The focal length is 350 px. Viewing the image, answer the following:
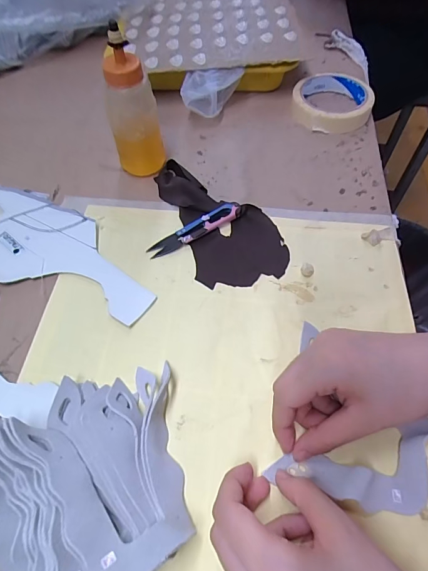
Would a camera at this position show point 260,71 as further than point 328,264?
Yes

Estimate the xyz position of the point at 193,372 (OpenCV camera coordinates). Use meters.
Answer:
(-0.016, 0.068, 0.279)

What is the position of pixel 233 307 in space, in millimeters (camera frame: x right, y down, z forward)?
(17, 19, 308)

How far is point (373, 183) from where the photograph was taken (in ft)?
1.265

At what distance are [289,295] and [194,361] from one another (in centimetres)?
10.2

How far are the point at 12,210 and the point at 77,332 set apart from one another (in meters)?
0.158

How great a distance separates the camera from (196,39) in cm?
46.3

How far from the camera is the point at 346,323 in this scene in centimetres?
30.1

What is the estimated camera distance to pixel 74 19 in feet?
1.634

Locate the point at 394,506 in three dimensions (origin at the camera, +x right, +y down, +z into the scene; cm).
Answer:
(11.8, 14.4, 23.1)

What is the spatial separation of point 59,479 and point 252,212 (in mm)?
270

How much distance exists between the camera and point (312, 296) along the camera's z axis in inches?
12.36

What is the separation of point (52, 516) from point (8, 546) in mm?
32

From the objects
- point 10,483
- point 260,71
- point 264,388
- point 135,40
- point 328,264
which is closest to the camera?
point 10,483

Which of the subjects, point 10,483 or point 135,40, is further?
point 135,40

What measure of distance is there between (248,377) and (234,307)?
6.1 centimetres

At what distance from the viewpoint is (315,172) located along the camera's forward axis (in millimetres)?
395

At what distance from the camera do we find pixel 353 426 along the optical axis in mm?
226

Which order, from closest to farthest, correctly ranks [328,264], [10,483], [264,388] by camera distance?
[10,483]
[264,388]
[328,264]

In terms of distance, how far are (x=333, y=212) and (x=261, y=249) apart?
0.091 meters

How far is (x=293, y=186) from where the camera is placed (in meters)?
0.382

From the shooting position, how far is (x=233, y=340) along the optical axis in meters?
0.292

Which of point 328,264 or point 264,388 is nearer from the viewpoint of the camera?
point 264,388
